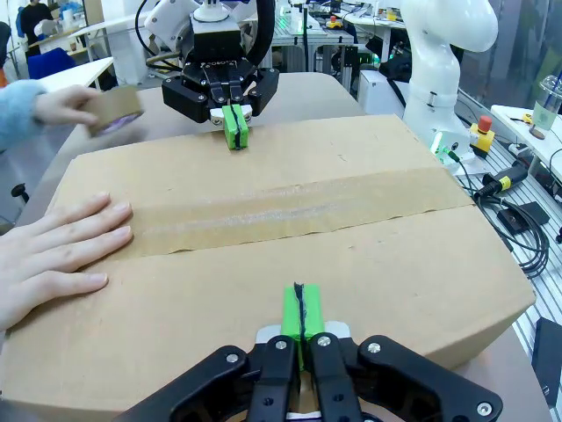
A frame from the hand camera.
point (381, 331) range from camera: 15.5 centimeters.
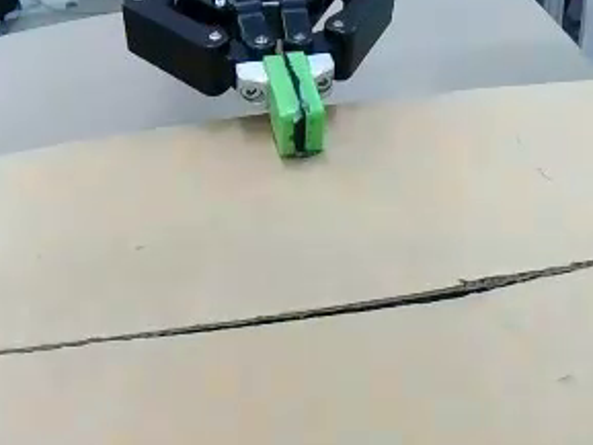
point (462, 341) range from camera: 20.3 centimeters.
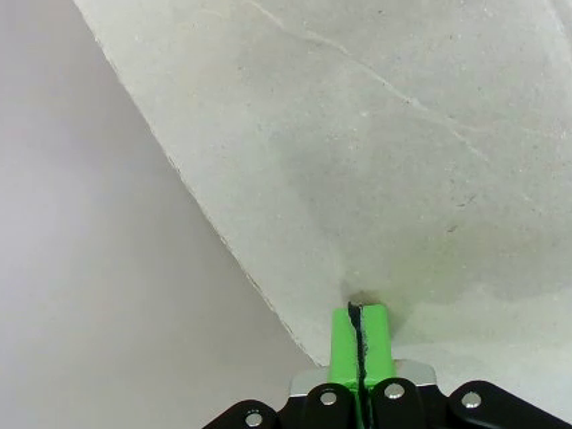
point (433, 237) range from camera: 12.0 centimeters.
